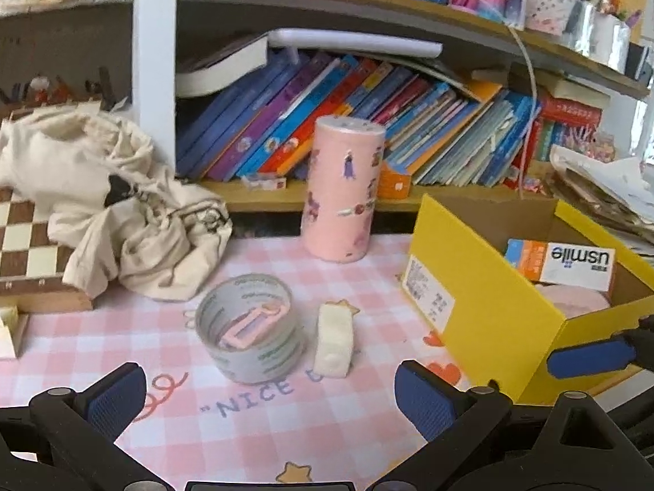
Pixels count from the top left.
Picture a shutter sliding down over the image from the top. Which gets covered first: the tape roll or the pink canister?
the pink canister
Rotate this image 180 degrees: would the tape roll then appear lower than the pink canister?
no
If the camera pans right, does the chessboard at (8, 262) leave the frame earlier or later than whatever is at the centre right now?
earlier
